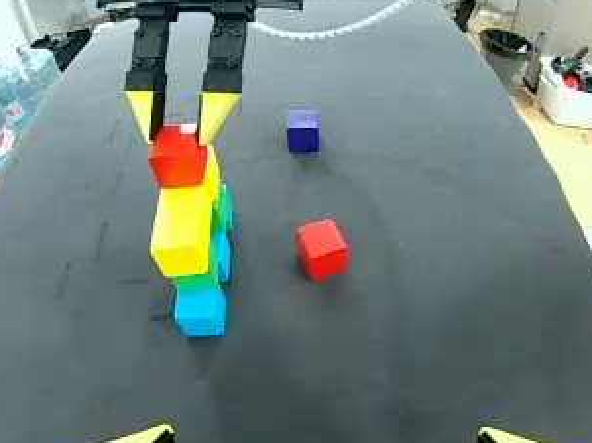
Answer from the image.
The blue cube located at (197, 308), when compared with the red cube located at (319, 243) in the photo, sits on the left.
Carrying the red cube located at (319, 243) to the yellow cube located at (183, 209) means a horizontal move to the left in the frame.
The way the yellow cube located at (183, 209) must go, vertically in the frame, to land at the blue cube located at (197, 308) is down.
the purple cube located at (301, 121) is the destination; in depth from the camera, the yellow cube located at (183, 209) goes farther
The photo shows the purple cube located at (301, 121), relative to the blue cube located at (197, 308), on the right.
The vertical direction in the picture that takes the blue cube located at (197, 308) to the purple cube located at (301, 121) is up.
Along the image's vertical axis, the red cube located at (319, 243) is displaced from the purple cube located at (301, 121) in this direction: down.
